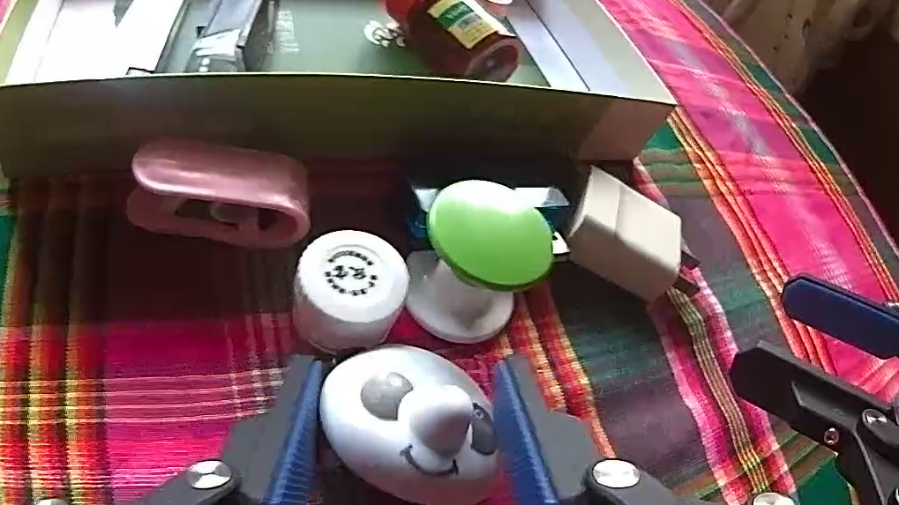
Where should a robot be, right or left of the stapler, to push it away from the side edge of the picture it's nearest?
left
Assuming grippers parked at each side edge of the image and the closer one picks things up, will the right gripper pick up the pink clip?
no
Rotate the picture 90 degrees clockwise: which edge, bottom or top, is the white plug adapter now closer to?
bottom
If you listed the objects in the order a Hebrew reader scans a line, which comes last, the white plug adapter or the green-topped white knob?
the green-topped white knob
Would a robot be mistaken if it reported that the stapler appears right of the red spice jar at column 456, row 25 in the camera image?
yes
